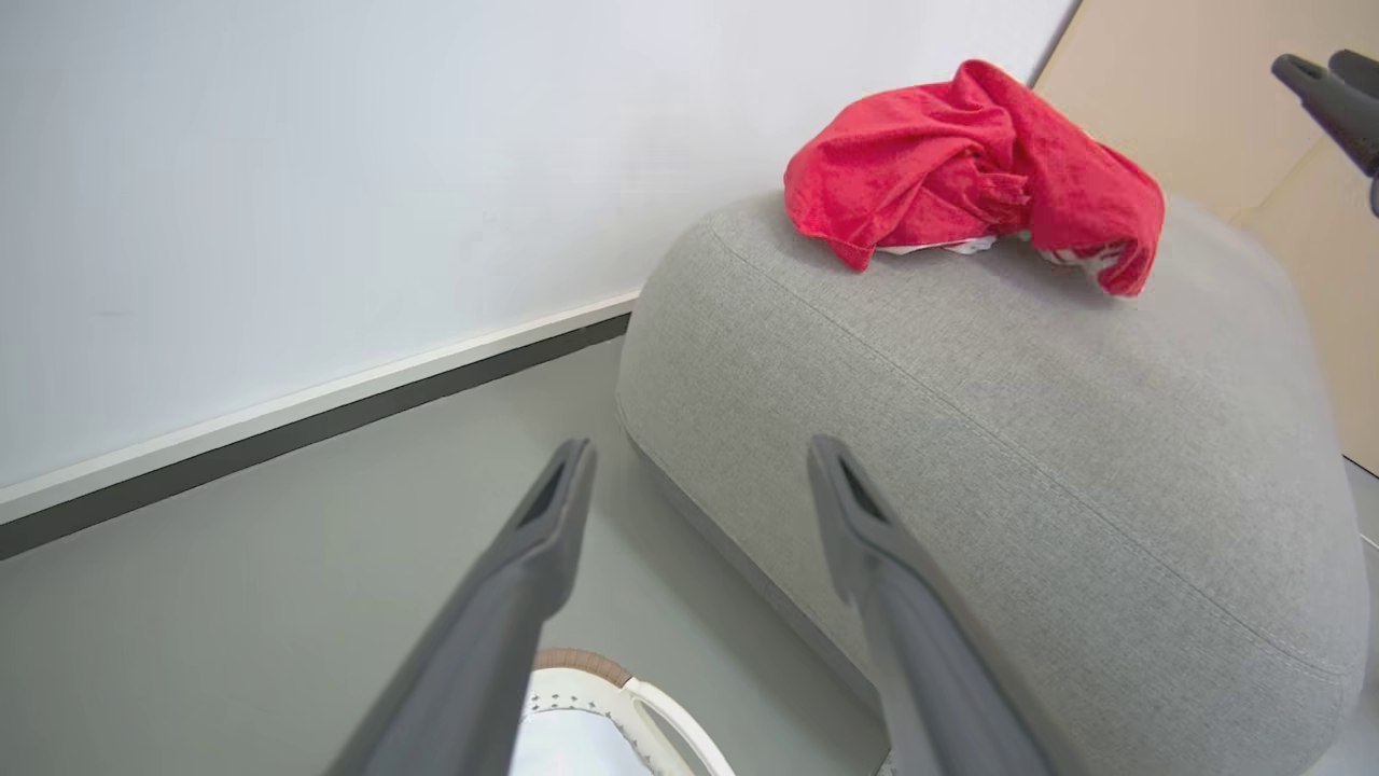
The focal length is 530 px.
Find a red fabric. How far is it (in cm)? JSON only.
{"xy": [945, 163], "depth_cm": 36.2}
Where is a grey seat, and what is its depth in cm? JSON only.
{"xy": [1089, 434], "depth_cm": 31.5}
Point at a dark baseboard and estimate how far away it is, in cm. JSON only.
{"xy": [169, 481], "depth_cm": 47.5}
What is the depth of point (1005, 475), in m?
0.32
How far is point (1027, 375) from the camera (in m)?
0.34
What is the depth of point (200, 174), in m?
0.36
